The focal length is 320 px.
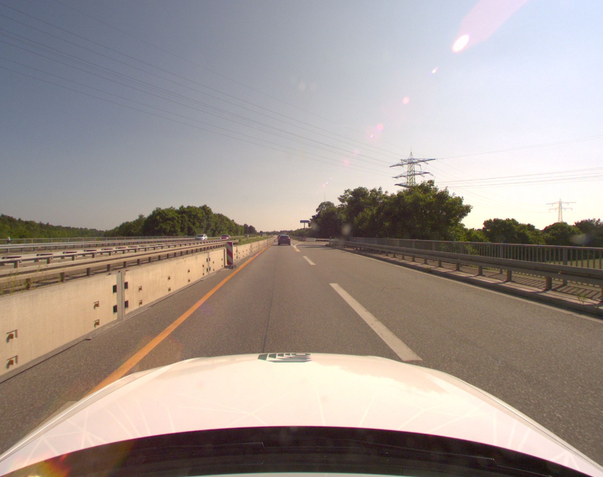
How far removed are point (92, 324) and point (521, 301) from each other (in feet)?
27.1

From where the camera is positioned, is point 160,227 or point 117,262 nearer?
point 117,262

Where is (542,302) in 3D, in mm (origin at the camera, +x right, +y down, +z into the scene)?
(4998, 1309, 7111)

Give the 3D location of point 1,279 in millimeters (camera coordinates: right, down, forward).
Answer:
(-6876, 937, 6926)

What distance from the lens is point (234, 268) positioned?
14.2m

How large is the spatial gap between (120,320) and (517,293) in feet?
28.5

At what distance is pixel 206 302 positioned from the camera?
713 cm

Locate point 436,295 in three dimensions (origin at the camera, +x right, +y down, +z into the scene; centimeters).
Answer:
(320, 134, 798)

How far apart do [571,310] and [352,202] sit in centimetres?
3678

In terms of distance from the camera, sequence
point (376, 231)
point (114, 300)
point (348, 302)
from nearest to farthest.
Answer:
point (114, 300), point (348, 302), point (376, 231)

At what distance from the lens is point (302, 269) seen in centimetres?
1370

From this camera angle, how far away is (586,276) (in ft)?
22.6

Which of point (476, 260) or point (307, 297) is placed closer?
point (307, 297)

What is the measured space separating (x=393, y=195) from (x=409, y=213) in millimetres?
4136

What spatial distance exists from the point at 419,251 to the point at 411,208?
11.6m

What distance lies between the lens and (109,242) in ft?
123

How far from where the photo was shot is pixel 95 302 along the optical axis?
477cm

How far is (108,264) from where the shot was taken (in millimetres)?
11486

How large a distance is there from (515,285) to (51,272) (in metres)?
12.5

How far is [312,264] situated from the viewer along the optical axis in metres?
16.0

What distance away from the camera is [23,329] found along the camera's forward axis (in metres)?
3.46

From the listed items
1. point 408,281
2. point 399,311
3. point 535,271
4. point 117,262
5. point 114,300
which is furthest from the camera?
point 117,262

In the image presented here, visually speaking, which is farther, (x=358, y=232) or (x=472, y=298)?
(x=358, y=232)
